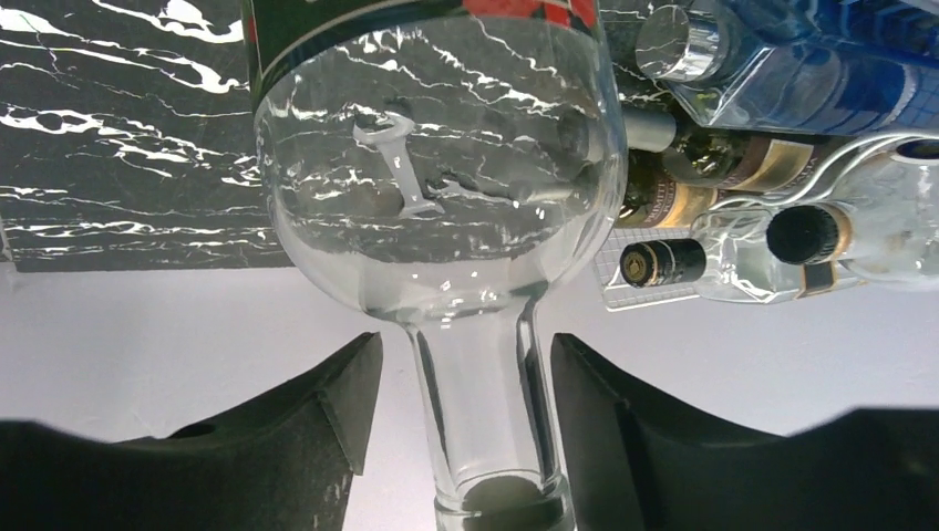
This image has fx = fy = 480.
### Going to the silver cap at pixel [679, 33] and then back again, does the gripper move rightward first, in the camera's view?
yes

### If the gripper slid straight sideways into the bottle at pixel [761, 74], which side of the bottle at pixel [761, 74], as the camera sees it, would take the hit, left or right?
left

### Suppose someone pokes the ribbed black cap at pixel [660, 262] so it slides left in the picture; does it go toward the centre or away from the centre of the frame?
toward the centre

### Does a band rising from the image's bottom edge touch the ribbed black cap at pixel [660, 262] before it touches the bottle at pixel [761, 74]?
yes

